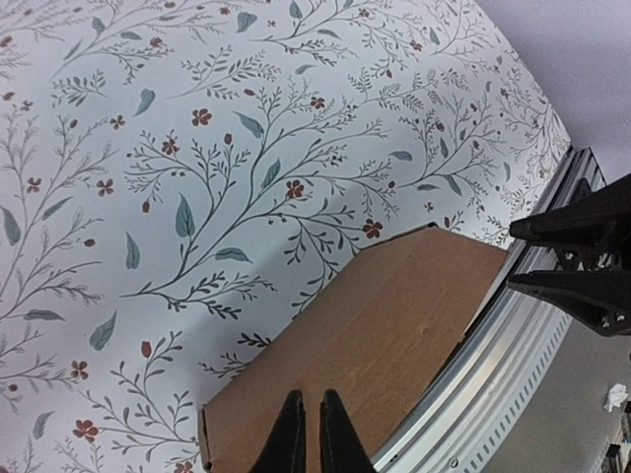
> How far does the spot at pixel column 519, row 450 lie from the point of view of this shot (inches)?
11.6
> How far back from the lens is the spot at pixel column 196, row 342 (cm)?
21.7
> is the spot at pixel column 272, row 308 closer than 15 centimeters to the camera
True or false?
false
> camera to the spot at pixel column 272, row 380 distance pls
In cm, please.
16.9
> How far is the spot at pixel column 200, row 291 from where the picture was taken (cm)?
22.5
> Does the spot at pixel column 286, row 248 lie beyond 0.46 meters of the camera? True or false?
false
